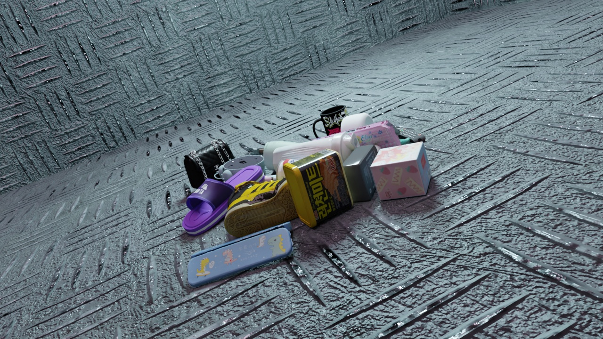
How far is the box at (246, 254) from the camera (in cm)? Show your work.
Edge pixels: (187, 273), (291, 238)
True span parallel to the image plane ≈ 21.1 cm
Span in the image = √((291 − 187)² + (273 − 238)²) = 110 px
Focal length ≈ 430 px
Distance = focal length × true span / span in the image = 430 × 21.1 / 110 = 82.5 cm
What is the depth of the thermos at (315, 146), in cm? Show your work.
Edge pixels: (272, 163), (359, 143)
True span parallel to the image plane ≈ 21.7 cm
Span in the image = √((359 − 272)² + (163 − 143)²) = 89 px
Distance = focal length × true span / span in the image = 430 × 21.7 / 89 = 104.8 cm
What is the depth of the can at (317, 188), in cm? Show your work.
Edge pixels: (309, 155), (330, 218)
True span parallel to the image plane ≈ 13.4 cm
Span in the image = √((330 − 309)² + (218 − 155)²) = 66 px
Distance = focal length × true span / span in the image = 430 × 13.4 / 66 = 87.3 cm
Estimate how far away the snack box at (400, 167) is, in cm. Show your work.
Edge pixels: (373, 177), (430, 167)
True span parallel to the image plane ≈ 11.6 cm
Span in the image = √((430 − 373)² + (177 − 167)²) = 58 px
Distance = focal length × true span / span in the image = 430 × 11.6 / 58 = 86.0 cm
